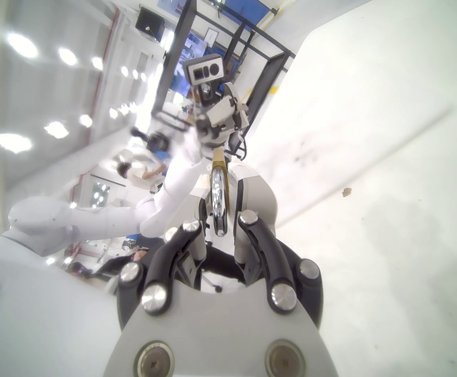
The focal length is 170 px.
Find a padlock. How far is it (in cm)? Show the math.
Location: (217, 167)
Opposite edges: (210, 192), (228, 192)
Apparent span = 228 - 210 = 18 px
Actual span: about 1.2 cm
Distance = focal length * actual span / apparent span = 170 * 1.2 / 18 = 11.3 cm
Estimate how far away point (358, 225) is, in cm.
20.5
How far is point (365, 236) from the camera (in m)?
0.19
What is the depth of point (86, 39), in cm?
320.4
